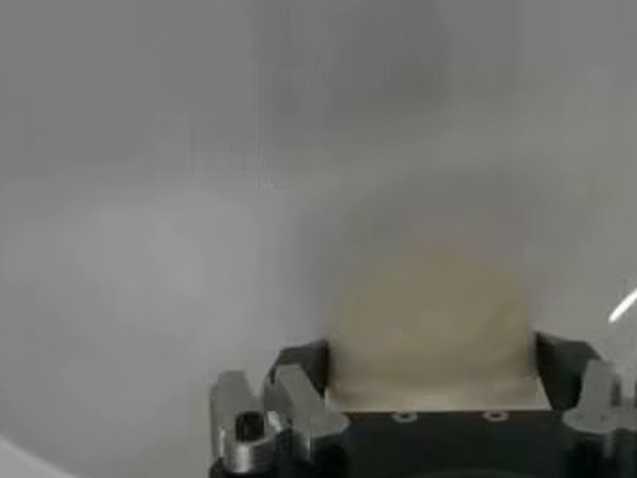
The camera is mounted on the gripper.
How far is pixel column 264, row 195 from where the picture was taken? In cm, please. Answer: 22.2 cm
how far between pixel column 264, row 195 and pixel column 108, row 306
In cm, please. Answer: 6.3 cm
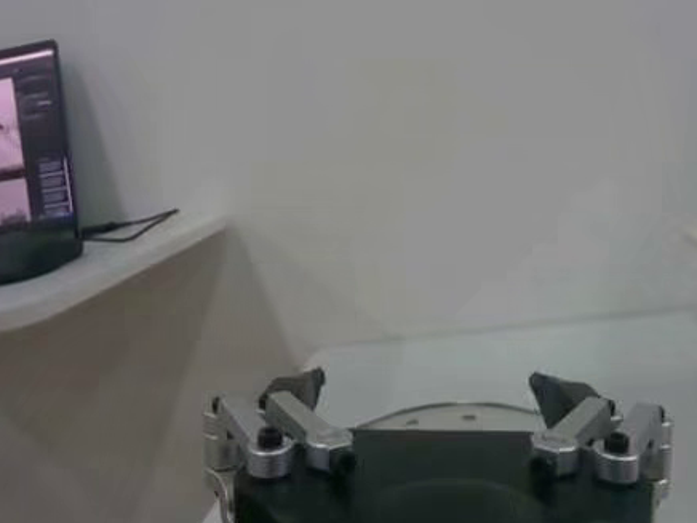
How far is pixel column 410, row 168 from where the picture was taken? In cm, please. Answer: 65.3 cm
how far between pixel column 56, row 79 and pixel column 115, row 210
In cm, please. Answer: 18.1 cm
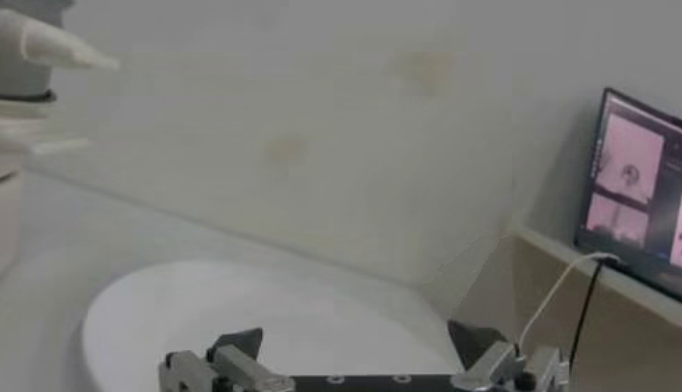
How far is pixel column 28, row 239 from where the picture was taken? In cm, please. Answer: 43.5 cm
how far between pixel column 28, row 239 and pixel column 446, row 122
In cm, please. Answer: 57.2 cm
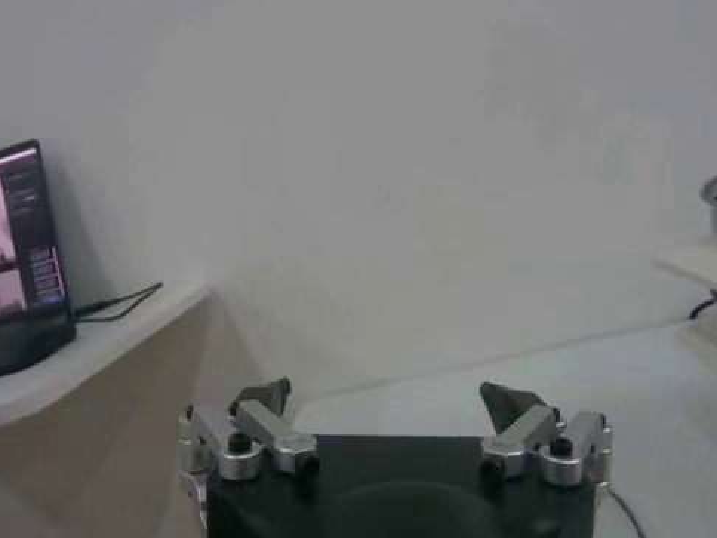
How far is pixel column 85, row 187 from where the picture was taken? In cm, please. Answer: 70.6 cm
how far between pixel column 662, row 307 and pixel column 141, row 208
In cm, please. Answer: 71.5 cm
